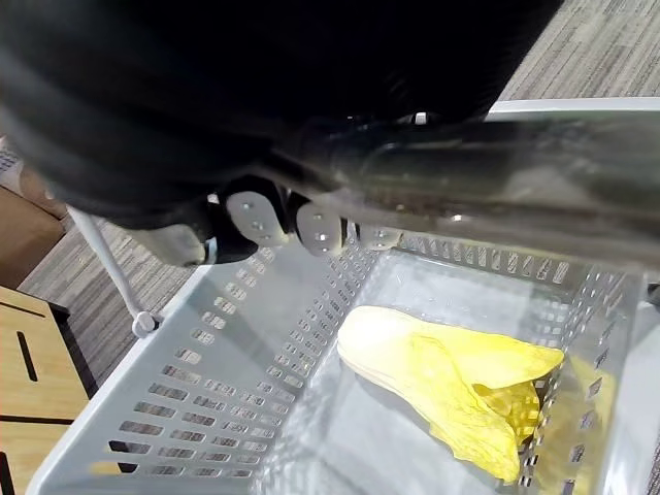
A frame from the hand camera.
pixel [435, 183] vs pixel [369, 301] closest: Pixel [435, 183].
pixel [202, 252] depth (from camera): 91 millimetres.
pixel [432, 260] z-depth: 325 millimetres.
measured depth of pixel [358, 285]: 334 millimetres.
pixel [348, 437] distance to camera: 274 millimetres.
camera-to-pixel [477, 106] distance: 60 millimetres.
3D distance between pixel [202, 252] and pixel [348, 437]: 248 millimetres.
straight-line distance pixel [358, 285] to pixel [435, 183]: 286 millimetres.
